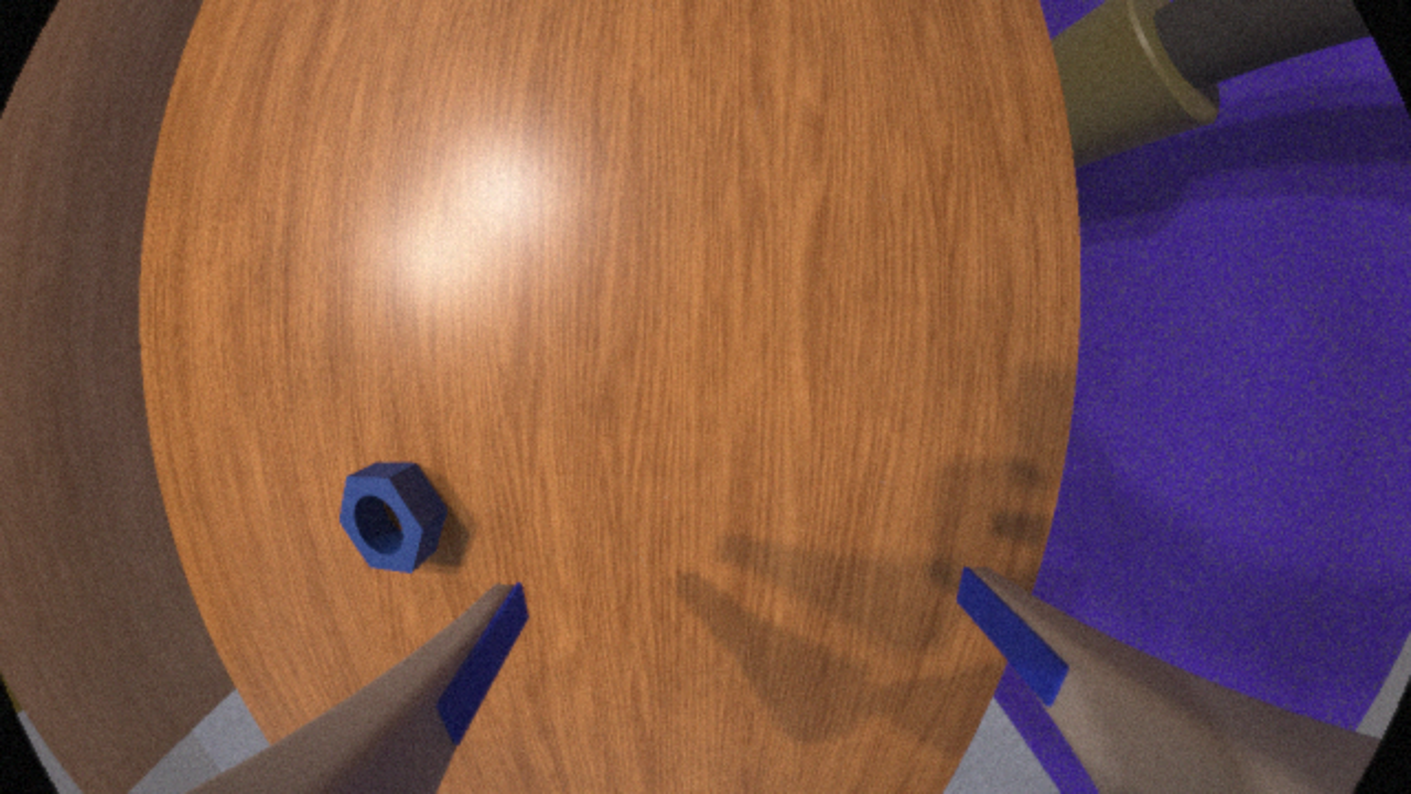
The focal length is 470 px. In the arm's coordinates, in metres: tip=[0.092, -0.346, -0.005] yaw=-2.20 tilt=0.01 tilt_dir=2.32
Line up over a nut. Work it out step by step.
Nut: pixel (380, 528)
Going straight down, the gripper lands at: (732, 495)
Gap right in the image ≈ -0.143 m
Gap up in the image ≈ -0.018 m
Image right, in the arm's axes = (cos(yaw), sin(yaw)) = (cos(-2.20), sin(-2.20)) = (-0.589, -0.808)
Image up, in the arm's axes = (-sin(yaw), cos(yaw)) = (0.808, -0.589)
Move = gap right · image right + gap up · image up = -0.143 · (-0.589, -0.808) + (-0.018) · (0.808, -0.589) = (0.070, 0.126) m
Goal = tip + move = (0.092, -0.346) + (0.070, 0.126) = (0.162, -0.220) m
Distance to move = √(0.070² + 0.126²) = 0.144 m
Lined up to begin with (within 0.02 m)? 0.144 ≥ 0.02, so no
